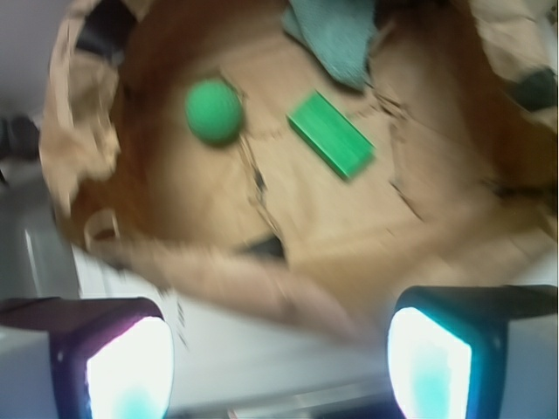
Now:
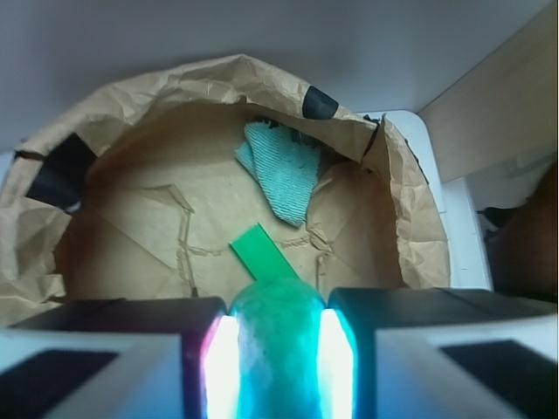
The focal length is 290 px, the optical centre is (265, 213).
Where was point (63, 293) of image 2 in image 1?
[118, 145]
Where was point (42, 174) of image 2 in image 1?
[85, 31]
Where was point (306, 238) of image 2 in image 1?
[375, 105]
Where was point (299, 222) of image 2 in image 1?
[360, 80]
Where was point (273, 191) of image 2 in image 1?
[325, 49]
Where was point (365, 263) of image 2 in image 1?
[452, 122]
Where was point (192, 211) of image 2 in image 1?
[245, 95]
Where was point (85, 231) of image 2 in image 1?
[149, 132]
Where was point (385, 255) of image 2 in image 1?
[477, 106]
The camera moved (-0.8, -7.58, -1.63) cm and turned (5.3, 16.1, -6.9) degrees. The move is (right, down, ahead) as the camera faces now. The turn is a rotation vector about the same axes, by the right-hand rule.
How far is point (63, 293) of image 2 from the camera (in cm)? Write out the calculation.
Same point in image 1: (118, 145)
Lens distortion: too large to triangulate
Estimated depth ≈ 14.2 cm
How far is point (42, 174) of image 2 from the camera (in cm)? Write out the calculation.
Same point in image 1: (85, 31)
Lens distortion: too large to triangulate
Estimated depth ≈ 13.5 cm
